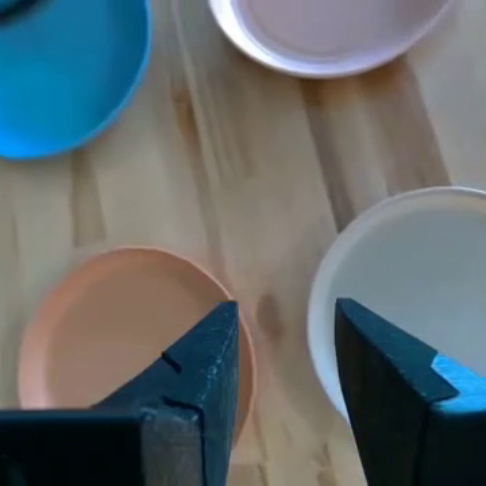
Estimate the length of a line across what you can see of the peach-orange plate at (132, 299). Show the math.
Real size: about 16.7 cm
Edges: (19, 391), (184, 259)
Apparent size = sqrt((184 - 19)^2 + (391 - 259)^2) = 211 px
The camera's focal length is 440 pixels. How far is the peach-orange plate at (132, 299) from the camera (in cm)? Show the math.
Distance from the camera = focal length * real size / apparent size = 440 * 16.7 / 211 = 34.8 cm
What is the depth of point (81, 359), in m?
0.350
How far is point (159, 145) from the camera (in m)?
0.367
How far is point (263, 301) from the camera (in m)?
0.333
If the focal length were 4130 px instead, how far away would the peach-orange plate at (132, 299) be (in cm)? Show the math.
Distance from the camera = focal length * real size / apparent size = 4130 * 16.7 / 211 = 326.9 cm
